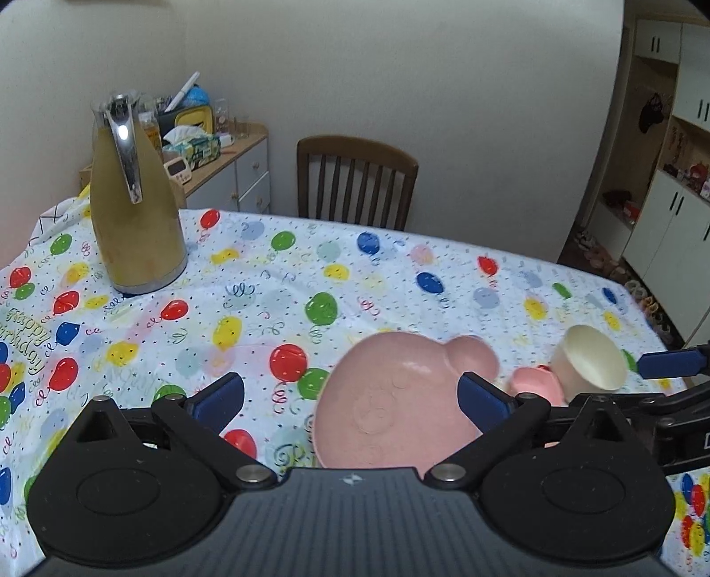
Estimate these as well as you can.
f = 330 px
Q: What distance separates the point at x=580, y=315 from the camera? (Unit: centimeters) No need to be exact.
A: 48 centimeters, roughly.
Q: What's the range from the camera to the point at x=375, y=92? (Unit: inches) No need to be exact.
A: It's 39 inches away.
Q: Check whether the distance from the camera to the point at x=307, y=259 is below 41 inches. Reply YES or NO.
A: YES
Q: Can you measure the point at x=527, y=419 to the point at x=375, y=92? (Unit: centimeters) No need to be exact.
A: 118 centimeters
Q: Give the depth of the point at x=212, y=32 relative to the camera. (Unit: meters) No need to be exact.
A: Looks like 0.85 meters.
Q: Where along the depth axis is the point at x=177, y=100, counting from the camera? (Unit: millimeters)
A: That's 849 millimeters.
